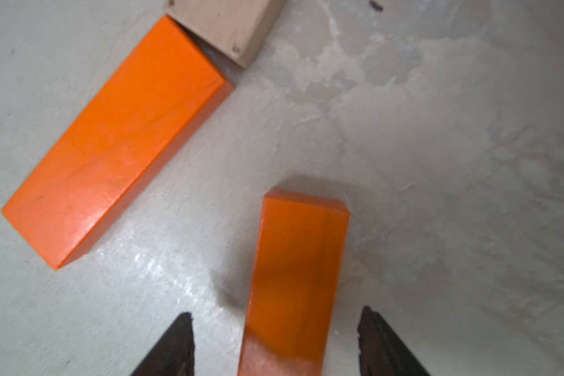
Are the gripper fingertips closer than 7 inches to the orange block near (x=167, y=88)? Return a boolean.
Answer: True
